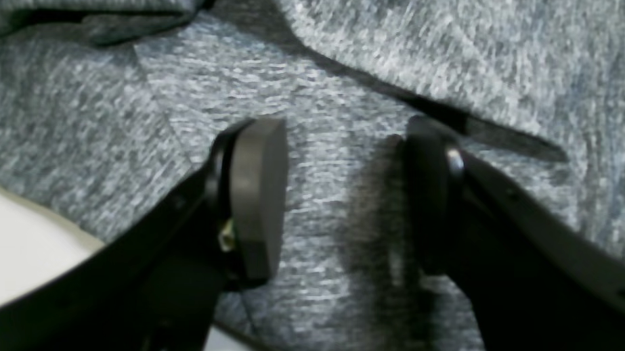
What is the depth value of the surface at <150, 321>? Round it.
Around 7 cm.

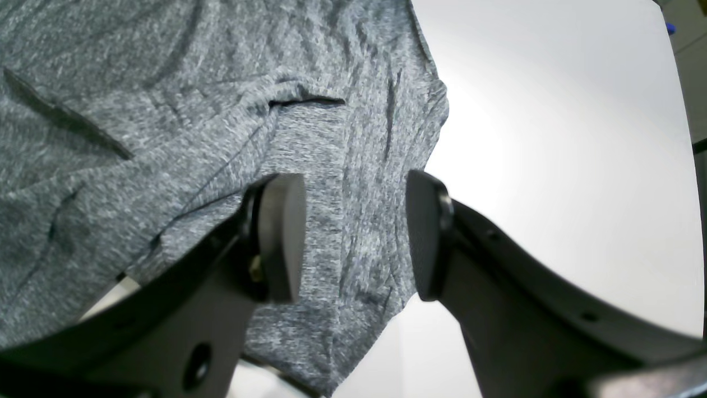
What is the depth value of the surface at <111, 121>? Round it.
Around 18 cm.

